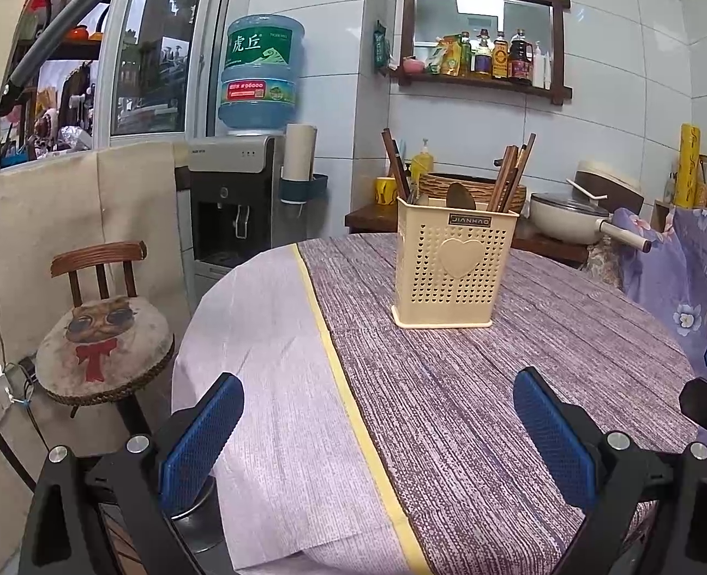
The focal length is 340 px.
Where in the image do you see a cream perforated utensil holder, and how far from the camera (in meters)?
(450, 265), 0.379 meters

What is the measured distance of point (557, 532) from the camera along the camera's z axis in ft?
0.489

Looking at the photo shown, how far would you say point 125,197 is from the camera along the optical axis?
767 mm

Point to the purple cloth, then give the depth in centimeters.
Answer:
(459, 401), 28.9 centimeters

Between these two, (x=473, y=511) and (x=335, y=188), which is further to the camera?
(x=335, y=188)

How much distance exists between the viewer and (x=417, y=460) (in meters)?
0.227

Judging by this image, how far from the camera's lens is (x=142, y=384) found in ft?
1.498

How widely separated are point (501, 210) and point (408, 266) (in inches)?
5.92

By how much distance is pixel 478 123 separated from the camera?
120.4cm

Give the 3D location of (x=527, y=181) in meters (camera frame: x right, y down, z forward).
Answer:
(0.727, -0.443, 1.217)

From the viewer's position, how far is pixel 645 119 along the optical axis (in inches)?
35.20

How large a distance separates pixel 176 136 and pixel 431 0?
1.207 metres

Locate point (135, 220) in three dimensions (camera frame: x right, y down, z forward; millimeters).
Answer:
(-647, -188, 818)

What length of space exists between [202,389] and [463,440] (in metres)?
0.239

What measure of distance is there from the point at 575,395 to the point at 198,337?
1.403ft

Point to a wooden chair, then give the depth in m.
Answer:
(103, 341), 0.495 m

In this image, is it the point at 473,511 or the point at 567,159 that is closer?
the point at 473,511

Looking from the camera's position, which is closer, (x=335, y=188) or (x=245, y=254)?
(x=245, y=254)

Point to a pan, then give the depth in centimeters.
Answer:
(573,218), 81.4 centimeters

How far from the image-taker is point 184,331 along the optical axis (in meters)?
1.095

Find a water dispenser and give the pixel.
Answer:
(246, 194)

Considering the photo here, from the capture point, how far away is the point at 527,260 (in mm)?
700
